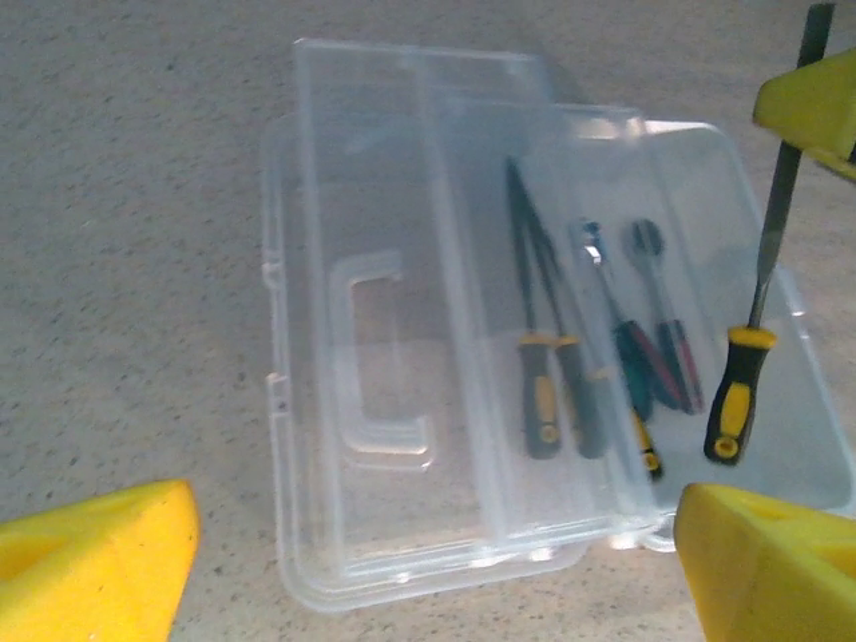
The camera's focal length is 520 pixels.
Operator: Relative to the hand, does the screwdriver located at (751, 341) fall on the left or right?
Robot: right
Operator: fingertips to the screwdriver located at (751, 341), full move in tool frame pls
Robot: right 124 millimetres / down 27 millimetres / forward 113 millimetres
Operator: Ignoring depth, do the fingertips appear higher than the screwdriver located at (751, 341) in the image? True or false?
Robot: false
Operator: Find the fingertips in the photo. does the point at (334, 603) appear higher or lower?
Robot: lower
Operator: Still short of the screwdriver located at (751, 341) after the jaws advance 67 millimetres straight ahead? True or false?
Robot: true
